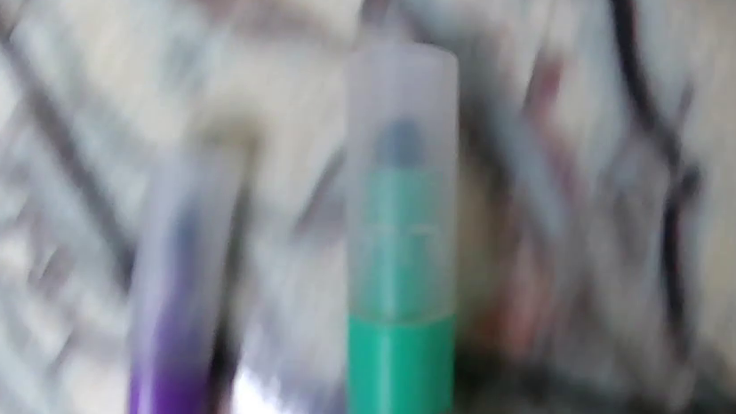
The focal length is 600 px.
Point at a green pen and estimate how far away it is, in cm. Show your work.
Pixel: (404, 87)
Edges: (349, 366), (453, 368)
Span in the image = sqrt((453 - 349)**2 + (368 - 366)**2) = 104 px
Actual span ~ 1.4 cm
Distance from the camera = focal length * actual span / span in the image = 600 * 1.4 / 104 = 8.1 cm
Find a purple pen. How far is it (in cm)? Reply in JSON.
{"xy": [186, 232], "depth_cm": 9.3}
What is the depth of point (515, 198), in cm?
8.9
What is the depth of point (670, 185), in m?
0.08
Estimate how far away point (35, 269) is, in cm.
10.9
